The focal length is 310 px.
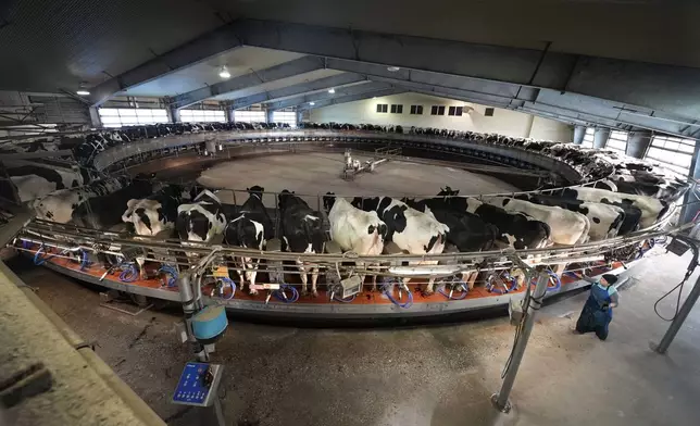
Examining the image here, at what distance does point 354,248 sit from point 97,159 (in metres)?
10.6

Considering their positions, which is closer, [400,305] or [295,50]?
[400,305]

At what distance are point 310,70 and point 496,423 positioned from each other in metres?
13.9

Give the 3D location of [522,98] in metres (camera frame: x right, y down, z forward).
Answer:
(6.73, -4.48, 11.98)

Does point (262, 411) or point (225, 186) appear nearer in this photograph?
point (262, 411)

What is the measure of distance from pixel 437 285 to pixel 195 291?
4.16m

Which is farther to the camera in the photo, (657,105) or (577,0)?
(657,105)

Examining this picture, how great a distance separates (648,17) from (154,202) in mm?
8107

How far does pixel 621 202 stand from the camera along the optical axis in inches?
289

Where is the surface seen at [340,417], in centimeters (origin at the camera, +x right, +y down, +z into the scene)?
(-11, 252, 378)

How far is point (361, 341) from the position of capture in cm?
491

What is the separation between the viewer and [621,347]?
4.96 metres

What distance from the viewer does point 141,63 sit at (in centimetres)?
1172

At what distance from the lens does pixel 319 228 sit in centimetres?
529

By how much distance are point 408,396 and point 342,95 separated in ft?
80.6

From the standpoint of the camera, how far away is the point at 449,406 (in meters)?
3.96

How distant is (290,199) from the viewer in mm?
7074

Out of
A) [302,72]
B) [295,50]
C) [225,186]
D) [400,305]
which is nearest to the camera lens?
[400,305]

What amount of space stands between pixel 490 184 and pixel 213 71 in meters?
13.9

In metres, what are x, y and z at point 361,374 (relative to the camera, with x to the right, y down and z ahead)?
(0.16, 2.29, 4.36)

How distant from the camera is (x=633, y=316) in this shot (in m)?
5.70

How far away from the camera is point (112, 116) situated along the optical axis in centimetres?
1905

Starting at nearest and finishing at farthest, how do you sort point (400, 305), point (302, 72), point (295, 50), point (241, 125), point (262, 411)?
point (262, 411), point (400, 305), point (295, 50), point (302, 72), point (241, 125)
